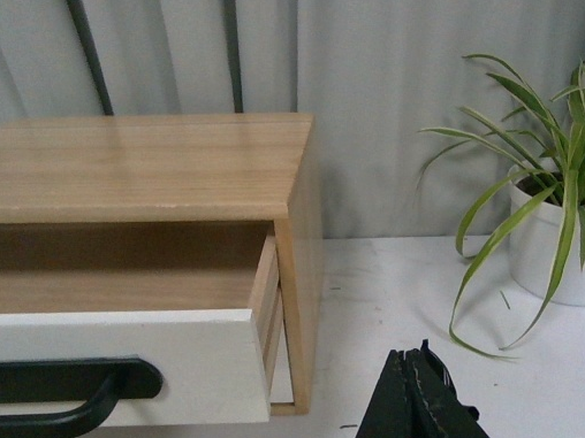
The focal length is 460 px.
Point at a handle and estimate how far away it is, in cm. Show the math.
Location: (129, 377)
Endpoints: (69, 361), (71, 437)
Size in pixels = √((71 − 69)² + (437 − 361)²) = 76 px
True size ≈ 3.5 cm
Depth = focal length × true size ÷ size in pixels = 460 × 3.5 ÷ 76 = 21.2 cm
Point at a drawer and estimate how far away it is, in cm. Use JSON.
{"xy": [180, 296], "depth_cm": 34.4}
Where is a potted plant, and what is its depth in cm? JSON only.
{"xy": [569, 186], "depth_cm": 44.8}
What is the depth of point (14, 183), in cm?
34.1
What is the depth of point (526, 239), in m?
0.539
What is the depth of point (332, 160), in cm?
61.3
